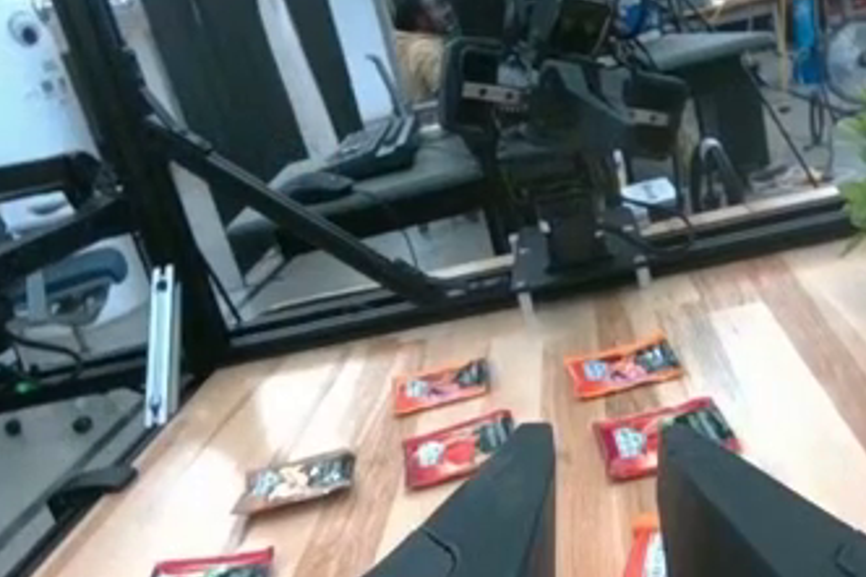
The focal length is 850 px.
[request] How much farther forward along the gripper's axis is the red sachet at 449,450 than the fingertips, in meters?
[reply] That'd be 0.377 m.
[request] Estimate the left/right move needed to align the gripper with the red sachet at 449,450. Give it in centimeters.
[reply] 6.0 cm left.
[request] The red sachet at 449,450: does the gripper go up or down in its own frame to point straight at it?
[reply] It's down.
